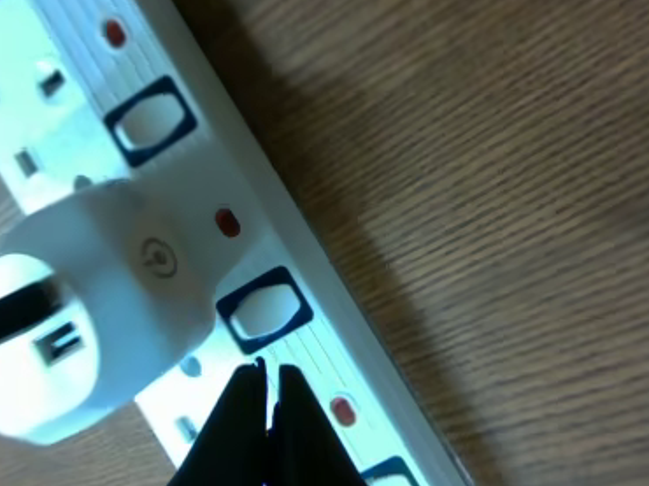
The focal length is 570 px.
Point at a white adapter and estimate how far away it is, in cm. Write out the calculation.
Pixel: (71, 369)
Edge pixels: (14, 227), (127, 400)
Span in pixels = sqrt((127 - 14)^2 + (400 - 227)^2) = 207 px
Physical span: about 4.4 cm
Distance from the camera = focal length * physical span / span in pixels = 570 * 4.4 / 207 = 12.1 cm
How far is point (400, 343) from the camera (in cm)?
14.9
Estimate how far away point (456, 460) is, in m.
0.15
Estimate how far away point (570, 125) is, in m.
0.12
